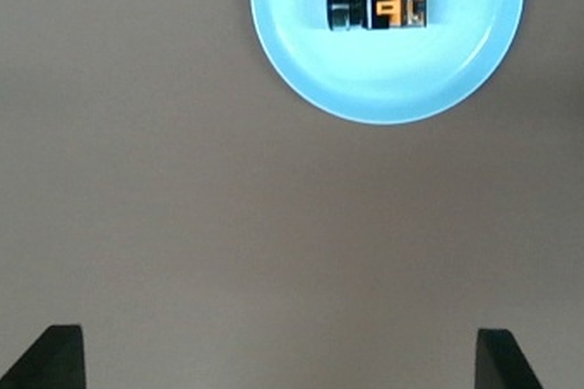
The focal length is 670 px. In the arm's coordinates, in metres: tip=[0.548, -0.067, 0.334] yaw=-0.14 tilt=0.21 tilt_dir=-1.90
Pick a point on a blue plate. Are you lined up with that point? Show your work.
Blue plate: at (303, 45)
Going straight down, the gripper lands at: (325, 64)
Error right in the image ≈ -0.016 m
Error up in the image ≈ 0.014 m
Image right, in the arm's axes = (cos(yaw), sin(yaw)) = (cos(-0.14), sin(-0.14)) = (0.990, -0.140)
Image up, in the arm's axes = (-sin(yaw), cos(yaw)) = (0.140, 0.990)
Move = error right × image right + error up × image up = -0.016 × (0.990, -0.140) + 0.014 × (0.140, 0.990) = (-0.014, 0.016) m
Goal = tip + move = (0.548, -0.067) + (-0.014, 0.016) = (0.534, -0.051) m
Distance to move = √((-0.014)² + 0.016²) = 0.021 m
Lined up (within 0.02 m)? 0.021 ≥ 0.02, so no
